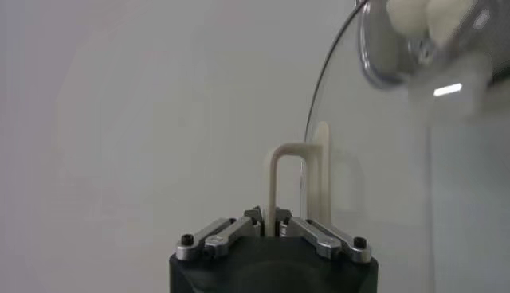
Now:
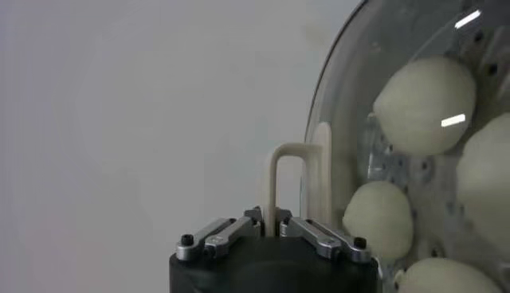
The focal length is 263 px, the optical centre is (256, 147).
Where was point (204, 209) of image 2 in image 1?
[257, 65]
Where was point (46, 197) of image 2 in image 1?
[127, 58]
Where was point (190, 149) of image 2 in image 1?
[244, 14]
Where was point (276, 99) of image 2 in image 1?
out of view
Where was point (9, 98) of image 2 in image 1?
out of view
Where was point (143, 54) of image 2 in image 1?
out of view
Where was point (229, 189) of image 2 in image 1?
[278, 48]
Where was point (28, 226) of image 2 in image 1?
[116, 79]
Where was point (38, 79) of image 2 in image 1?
out of view
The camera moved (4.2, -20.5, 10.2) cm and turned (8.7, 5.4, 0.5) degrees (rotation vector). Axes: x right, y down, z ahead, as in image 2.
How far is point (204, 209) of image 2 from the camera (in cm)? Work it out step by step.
In image 1: (257, 65)
Lens distortion: small
Without the rotation = (257, 65) rotated by (-8.7, -5.4, -0.5) degrees = (232, 107)
Disparity in y = 107 - 209 = -102 px
Pixels from centre = 107 - 147 = -40 px
Depth = (focal length × move down - pixels from centre × move ahead) / disparity = (263 × (-20.5) - (-40) × 10.2) / (-102) = (-5391.5 - (-408)) / (-102) = -4983.5 / (-102) = 48.9 cm
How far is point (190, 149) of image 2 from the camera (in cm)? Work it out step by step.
In image 1: (244, 14)
Lens distortion: small
Without the rotation = (244, 14) rotated by (-8.7, -5.4, -0.5) degrees = (220, 60)
Disparity in y = 60 - 149 = -89 px
Pixels from centre = 60 - 147 = -87 px
Depth = (focal length × move down - pixels from centre × move ahead) / disparity = (263 × (-20.5) - (-87) × 10.2) / (-89) = (-5391.5 - (-887.4)) / (-89) = -4504.1 / (-89) = 50.6 cm
